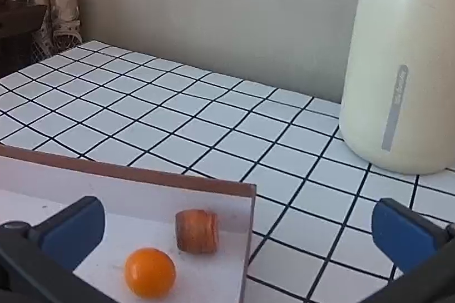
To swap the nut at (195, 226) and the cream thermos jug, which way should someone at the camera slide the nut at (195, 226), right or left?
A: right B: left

A: right

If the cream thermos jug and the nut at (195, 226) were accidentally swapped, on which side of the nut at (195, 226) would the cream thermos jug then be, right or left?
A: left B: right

A: left

